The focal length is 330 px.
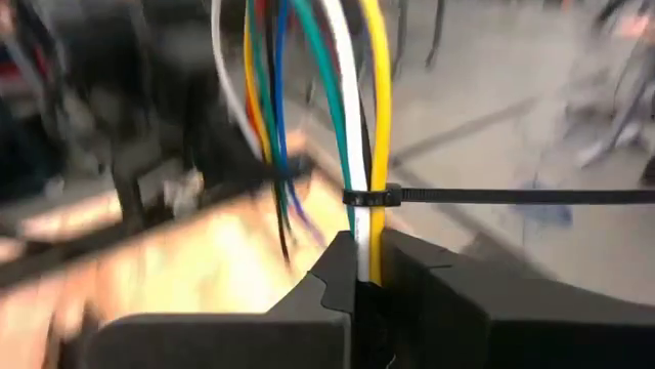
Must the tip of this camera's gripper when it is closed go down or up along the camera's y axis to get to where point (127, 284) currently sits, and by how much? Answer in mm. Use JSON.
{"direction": "down", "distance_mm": 157}

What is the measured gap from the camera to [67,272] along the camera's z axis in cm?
61.6

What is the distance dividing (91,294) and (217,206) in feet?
0.907

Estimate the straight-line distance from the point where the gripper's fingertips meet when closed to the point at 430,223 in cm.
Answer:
182.3

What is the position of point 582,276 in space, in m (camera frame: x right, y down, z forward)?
(1.171, 0.413, 1.508)

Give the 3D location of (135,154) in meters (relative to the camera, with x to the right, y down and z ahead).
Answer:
(-0.131, -0.022, 0.222)

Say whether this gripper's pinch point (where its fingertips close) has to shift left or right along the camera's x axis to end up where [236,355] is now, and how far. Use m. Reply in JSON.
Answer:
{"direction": "left", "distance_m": 0.021}

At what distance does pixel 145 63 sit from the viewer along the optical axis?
264mm

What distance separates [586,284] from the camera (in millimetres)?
1469

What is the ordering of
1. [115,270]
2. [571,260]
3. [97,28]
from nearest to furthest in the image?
1. [97,28]
2. [115,270]
3. [571,260]

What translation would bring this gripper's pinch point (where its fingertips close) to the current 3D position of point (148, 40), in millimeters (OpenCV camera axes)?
(-150, -132, 146)

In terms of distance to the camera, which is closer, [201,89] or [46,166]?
[201,89]

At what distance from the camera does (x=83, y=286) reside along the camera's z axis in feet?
1.932

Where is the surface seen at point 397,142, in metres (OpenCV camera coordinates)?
(0.523, -0.330, 2.514)

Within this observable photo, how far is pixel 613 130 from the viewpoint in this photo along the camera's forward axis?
2.185 m

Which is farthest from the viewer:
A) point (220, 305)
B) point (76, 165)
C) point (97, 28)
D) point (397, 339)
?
point (76, 165)

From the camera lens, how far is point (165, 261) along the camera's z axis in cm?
62.4

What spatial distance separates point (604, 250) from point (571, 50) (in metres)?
2.918

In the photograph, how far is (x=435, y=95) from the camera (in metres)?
3.139

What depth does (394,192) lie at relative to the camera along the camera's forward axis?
0.314 ft

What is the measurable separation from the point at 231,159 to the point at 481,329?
251 mm

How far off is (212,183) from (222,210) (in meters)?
0.481

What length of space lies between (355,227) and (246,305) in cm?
50.3

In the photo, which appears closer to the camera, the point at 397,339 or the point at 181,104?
the point at 397,339

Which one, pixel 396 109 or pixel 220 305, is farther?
pixel 396 109

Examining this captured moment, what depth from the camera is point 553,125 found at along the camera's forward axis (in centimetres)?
257.6

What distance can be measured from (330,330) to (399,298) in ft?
0.128
